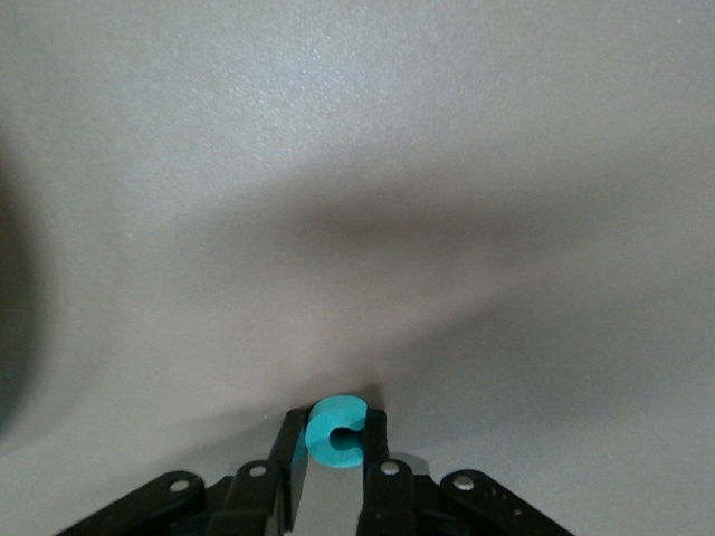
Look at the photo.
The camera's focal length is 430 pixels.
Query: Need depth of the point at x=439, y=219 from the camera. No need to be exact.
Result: 13 centimeters
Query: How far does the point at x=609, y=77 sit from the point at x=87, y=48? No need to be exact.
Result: 15 centimeters
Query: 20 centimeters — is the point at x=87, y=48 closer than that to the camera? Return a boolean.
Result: True
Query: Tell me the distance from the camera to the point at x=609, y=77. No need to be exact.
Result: 12 centimeters
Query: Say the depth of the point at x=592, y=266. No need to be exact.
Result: 14 centimeters
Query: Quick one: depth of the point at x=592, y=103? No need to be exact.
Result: 13 centimeters
